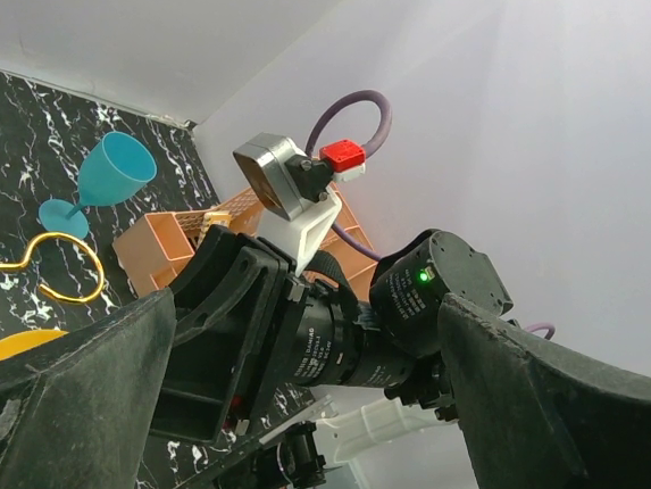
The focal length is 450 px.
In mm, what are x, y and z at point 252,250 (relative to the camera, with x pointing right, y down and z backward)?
(-36, 3, -219)

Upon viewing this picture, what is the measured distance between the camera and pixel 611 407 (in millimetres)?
64

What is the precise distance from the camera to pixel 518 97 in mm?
788

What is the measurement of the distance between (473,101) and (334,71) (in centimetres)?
31.1

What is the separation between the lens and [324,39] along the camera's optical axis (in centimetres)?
98.3

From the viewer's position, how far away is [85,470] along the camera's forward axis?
0.295 feet

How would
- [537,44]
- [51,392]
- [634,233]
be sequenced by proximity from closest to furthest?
[51,392], [634,233], [537,44]

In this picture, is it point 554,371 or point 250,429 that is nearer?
point 554,371

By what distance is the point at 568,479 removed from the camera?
7.4cm

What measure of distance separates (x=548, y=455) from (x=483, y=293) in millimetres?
172

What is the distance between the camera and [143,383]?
0.394 feet

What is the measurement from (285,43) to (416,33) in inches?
12.29

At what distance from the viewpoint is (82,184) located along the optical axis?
1.902 ft

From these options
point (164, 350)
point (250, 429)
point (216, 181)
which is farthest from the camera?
point (216, 181)

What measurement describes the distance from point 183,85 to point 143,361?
999 millimetres

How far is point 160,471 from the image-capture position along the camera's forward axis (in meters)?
0.568

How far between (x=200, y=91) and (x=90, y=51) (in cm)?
28.5

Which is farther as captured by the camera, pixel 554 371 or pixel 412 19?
pixel 412 19

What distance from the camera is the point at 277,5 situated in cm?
91.2

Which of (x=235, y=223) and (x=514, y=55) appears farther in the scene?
(x=235, y=223)

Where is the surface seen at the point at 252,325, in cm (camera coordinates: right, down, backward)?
(-3.5, 3.9, -21.5)

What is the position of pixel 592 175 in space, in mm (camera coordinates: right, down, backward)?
(437, -112, -738)

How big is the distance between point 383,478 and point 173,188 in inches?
29.22
